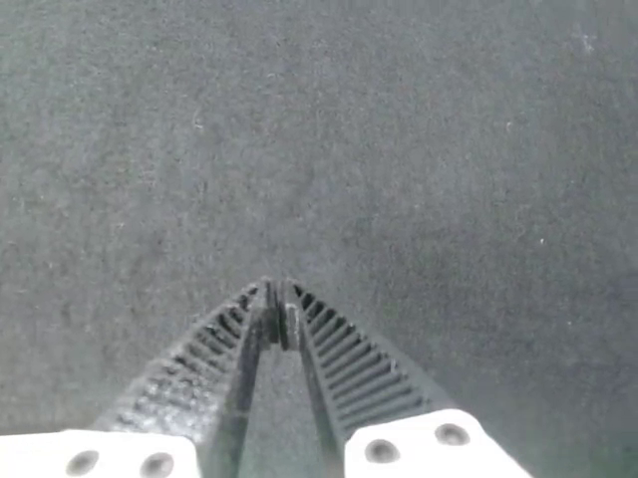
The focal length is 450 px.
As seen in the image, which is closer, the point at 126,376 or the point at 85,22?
the point at 126,376

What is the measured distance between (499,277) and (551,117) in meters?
0.070

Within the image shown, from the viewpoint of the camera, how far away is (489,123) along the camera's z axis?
187 millimetres

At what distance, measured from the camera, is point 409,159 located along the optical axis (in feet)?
0.606

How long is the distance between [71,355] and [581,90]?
230 millimetres

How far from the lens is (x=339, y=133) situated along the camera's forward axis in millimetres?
188

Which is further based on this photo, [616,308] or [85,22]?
[85,22]

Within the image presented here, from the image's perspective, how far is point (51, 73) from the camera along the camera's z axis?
7.73 inches

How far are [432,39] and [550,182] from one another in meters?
0.078

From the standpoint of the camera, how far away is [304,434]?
0.164 metres

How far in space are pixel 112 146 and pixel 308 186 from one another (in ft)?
0.273

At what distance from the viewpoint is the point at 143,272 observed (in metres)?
0.178

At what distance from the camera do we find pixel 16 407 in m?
0.171

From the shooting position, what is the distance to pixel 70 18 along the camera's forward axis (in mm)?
201

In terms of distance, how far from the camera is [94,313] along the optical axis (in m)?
0.176

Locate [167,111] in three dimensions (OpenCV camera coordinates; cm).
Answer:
(-6.1, -5.1, 19.2)

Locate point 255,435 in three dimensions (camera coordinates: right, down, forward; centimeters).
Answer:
(-2.1, 7.4, 16.5)

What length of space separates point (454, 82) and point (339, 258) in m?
0.089

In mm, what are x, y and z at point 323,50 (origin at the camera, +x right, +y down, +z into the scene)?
(4, -79, 196)

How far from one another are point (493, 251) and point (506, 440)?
0.226ft
